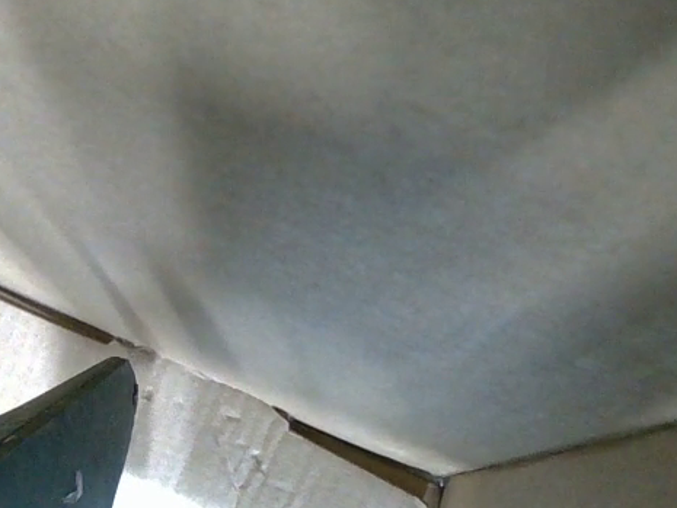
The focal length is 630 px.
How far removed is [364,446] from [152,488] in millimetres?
56

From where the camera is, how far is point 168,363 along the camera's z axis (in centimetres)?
15.4

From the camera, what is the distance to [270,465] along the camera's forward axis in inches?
6.02

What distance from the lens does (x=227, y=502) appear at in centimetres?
15.4

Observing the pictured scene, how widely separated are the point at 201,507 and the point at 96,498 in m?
0.043

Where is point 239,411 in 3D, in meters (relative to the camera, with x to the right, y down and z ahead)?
(-0.025, 0.039, 0.153)

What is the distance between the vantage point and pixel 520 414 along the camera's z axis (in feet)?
0.319

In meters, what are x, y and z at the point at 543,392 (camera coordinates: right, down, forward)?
(0.028, 0.019, 0.088)

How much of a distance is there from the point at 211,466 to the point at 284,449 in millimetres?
19

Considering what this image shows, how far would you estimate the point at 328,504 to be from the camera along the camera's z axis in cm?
15.2

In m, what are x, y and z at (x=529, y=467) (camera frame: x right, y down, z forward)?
(0.034, 0.039, 0.113)

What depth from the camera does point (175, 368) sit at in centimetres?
15.4

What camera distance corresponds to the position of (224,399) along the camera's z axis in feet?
0.504

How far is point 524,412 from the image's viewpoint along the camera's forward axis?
96 mm

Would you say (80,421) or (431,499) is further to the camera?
(431,499)

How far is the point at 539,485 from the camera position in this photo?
10.9 centimetres

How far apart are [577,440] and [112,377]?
0.091 metres

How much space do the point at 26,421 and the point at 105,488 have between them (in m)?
0.032
